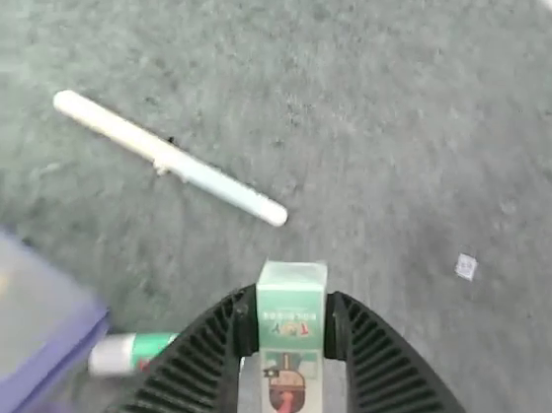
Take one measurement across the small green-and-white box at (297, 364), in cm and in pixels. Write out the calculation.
Physical size ≈ 1.8 cm
Opposite edges: (259, 363), (322, 365)
Size in the image = √((322 - 259)² + (365 - 363)²) = 63 px
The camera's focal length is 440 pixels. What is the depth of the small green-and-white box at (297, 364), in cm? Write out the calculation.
Depth = focal length · physical size / size in the image = 440 · 1.8 / 63 = 12.6 cm
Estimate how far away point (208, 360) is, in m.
0.103
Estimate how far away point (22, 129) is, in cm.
25.2
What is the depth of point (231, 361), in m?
0.107
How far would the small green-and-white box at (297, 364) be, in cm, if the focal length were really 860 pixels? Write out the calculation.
Depth = focal length · physical size / size in the image = 860 · 1.8 / 63 = 24.6 cm
